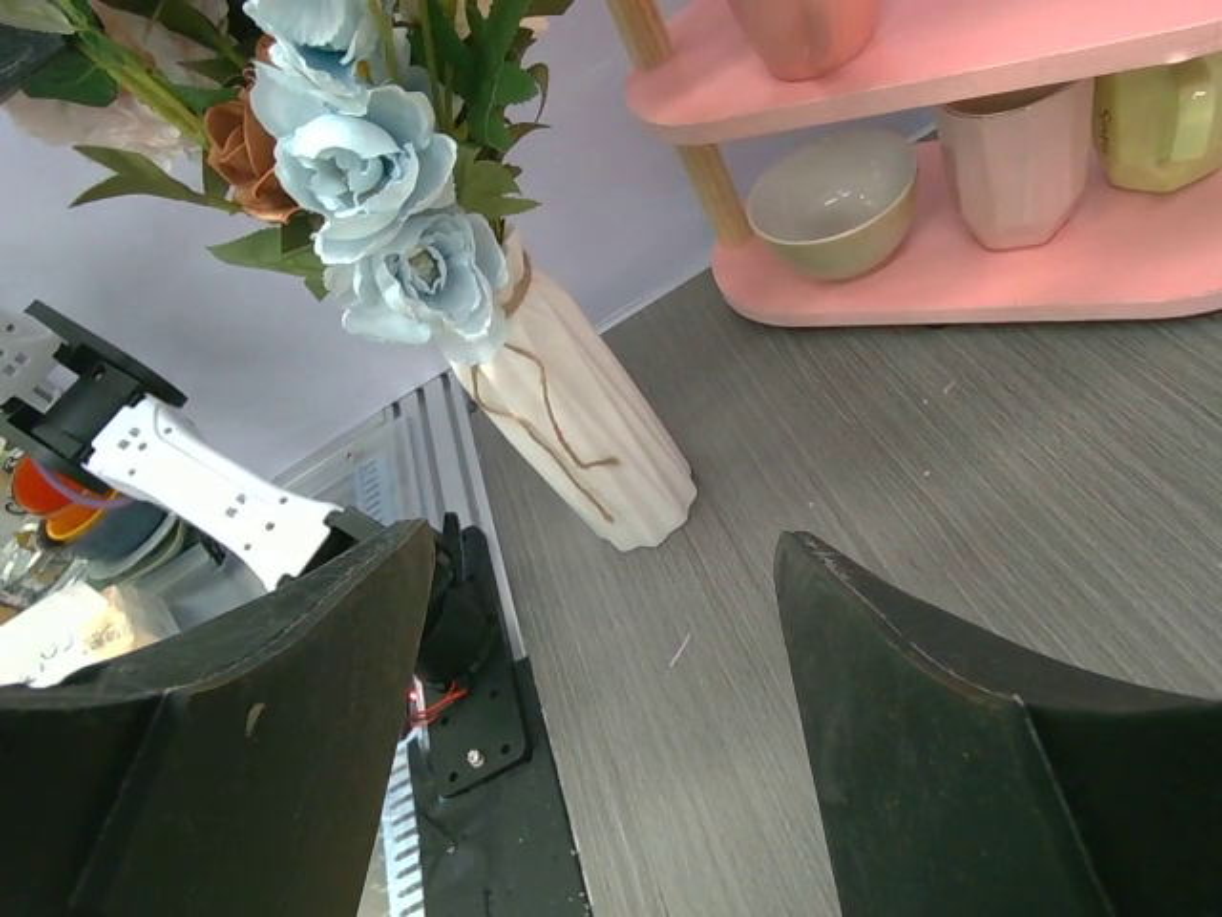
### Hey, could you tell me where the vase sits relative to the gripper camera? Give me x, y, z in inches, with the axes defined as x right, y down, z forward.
(-0.9, -0.6, 16.7)

